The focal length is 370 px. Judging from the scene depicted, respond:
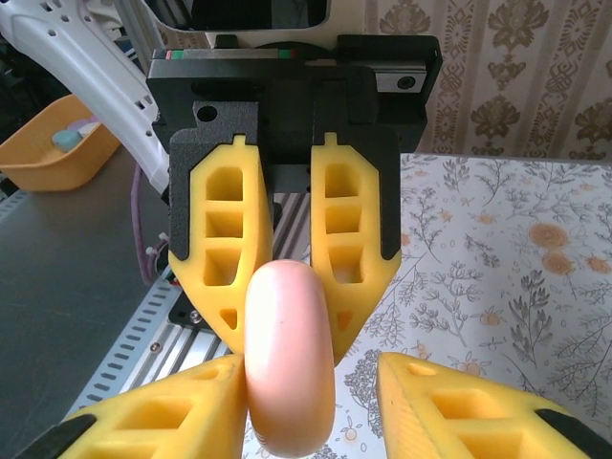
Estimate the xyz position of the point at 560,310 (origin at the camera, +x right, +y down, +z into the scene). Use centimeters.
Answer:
(24.3, 7.8, 35.7)

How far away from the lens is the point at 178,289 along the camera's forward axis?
44.3 cm

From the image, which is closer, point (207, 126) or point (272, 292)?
point (272, 292)

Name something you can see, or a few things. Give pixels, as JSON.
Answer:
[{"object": "orange plastic tray", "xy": [48, 158]}]

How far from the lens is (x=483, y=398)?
69 mm

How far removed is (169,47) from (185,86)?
57.1cm

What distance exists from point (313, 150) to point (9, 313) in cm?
51.8

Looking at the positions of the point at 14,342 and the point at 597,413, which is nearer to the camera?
the point at 597,413

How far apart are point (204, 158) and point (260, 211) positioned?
23 millimetres

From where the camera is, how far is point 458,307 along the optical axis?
0.375 metres

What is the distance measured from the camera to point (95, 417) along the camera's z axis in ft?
0.207

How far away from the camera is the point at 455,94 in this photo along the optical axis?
0.564 m

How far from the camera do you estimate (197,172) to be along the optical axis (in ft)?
0.353

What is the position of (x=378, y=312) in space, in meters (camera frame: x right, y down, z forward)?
(0.071, 0.085, 0.384)

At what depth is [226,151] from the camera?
10.9 cm

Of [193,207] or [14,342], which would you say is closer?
[193,207]

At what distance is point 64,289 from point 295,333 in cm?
49.5

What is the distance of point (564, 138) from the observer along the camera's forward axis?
56.2 cm
